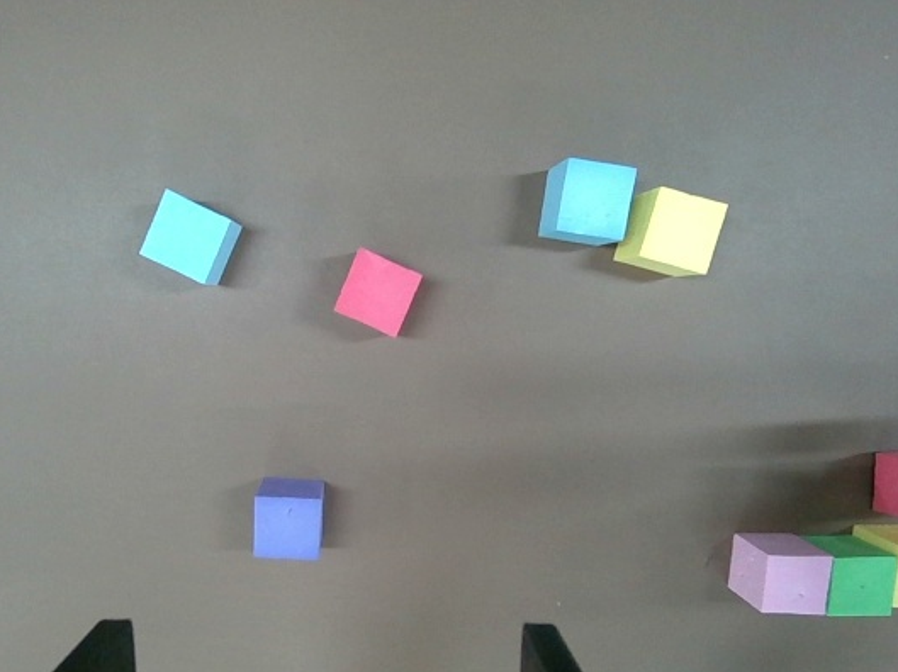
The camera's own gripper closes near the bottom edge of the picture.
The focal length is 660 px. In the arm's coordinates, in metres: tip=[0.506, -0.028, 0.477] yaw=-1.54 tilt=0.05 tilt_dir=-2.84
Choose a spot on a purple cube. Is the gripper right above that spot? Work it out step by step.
Purple cube: pixel (286, 503)
Where the gripper would land: (352, 410)
Gap right in the image ≈ -0.061 m
Gap up in the image ≈ -0.076 m
Image right, in the arm's axes = (cos(yaw), sin(yaw)) = (cos(-1.54), sin(-1.54)) = (0.031, -1.000)
Image up, in the arm's axes = (-sin(yaw), cos(yaw)) = (1.000, 0.031)
Move = gap right × image right + gap up × image up = -0.061 × (0.031, -1.000) + (-0.076) × (1.000, 0.031) = (-0.078, 0.059) m
New position = tip + move = (0.506, -0.028) + (-0.078, 0.059) = (0.428, 0.031) m
Length of the move = √((-0.078)² + 0.059²) = 0.098 m
Lined up (within 0.02 m)? 0.098 ≥ 0.02, so no
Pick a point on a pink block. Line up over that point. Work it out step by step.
Pink block: pixel (381, 287)
Where the gripper would land: (352, 410)
Gap right in the image ≈ 0.028 m
Gap up in the image ≈ 0.114 m
Image right, in the arm's axes = (cos(yaw), sin(yaw)) = (cos(-1.54), sin(-1.54)) = (0.031, -1.000)
Image up, in the arm's axes = (-sin(yaw), cos(yaw)) = (1.000, 0.031)
Move = gap right × image right + gap up × image up = 0.028 × (0.031, -1.000) + 0.114 × (1.000, 0.031) = (0.115, -0.024) m
New position = tip + move = (0.506, -0.028) + (0.115, -0.024) = (0.621, -0.052) m
Length of the move = √(0.115² + (-0.024)²) = 0.117 m
Already lined up (within 0.02 m)? 0.117 ≥ 0.02, so no
